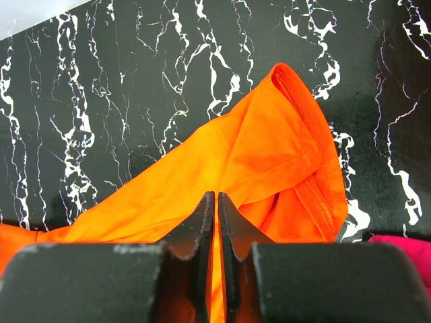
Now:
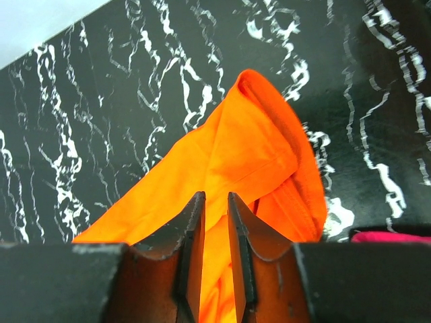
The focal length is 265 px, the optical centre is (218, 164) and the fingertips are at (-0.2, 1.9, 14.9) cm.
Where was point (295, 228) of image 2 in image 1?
[316, 224]
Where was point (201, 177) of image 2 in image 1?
[222, 165]
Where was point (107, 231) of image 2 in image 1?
[116, 210]
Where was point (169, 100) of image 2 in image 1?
[194, 85]
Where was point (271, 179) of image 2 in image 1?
[294, 174]
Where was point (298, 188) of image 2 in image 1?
[320, 185]
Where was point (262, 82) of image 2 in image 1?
[294, 77]
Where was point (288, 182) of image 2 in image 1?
[311, 179]
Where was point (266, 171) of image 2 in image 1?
[291, 165]
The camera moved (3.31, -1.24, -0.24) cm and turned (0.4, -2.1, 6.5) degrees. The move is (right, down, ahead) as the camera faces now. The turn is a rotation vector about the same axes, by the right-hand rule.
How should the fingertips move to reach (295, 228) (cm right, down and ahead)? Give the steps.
Same point in image 1: (316, 224)
Lens distortion: small
With the camera's turn undone = (316, 224) rotated by (-0.4, 2.1, -6.5) degrees = (334, 215)
Shift in x = 334 − 295 = 39 px
Pixels from centre = 334 − 218 = 116 px
Depth = (focal length × move right − pixels from centre × move ahead) ÷ shift = (265 × 3.31 − 116 × (-0.24)) ÷ 39 = (877.15 − (-27.84)) ÷ 39 = 904.99 ÷ 39 = 23.2 cm
Right of the camera ≈ 6.9 cm
Down from the camera ≈ 5.6 cm
From the fingertips = (right, down, depth) − fingertips = (6.9, 5.6, 23.2) − (-0.2, 1.9, 14.9) = (7.1, 3.7, 8.3) cm
Is that point where the fingertips would close? no
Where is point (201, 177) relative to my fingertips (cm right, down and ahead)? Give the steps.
Same point in image 1: (222, 165)
Lens distortion: small
With the camera's turn undone = (222, 165) rotated by (-0.4, 2.1, -6.5) degrees = (232, 166)
Shift in x = 232 − 201 = 31 px
Pixels from centre = 232 − 218 = 14 px
Depth = (focal length × move right − pixels from centre × move ahead) ÷ shift = (265 × 3.31 − 14 × (-0.24)) ÷ 31 = (877.15 − (-3.36)) ÷ 31 = 880.51 ÷ 31 = 28.4 cm
Right of the camera = (x − centre x) × depth ÷ focal length = (201 − 218) × 28.4 ÷ 265 = -1.8 cm
Down from the camera = (y − centre y) × depth ÷ focal length = (177 − 164) × 28.4 ÷ 265 = 1.4 cm
From the fingertips = (right, down, depth) − fingertips = (-1.8, 1.4, 28.4) − (-0.2, 1.9, 14.9) = (-1.6, -0.5, 13.5) cm
Is that point where the fingertips would close? no
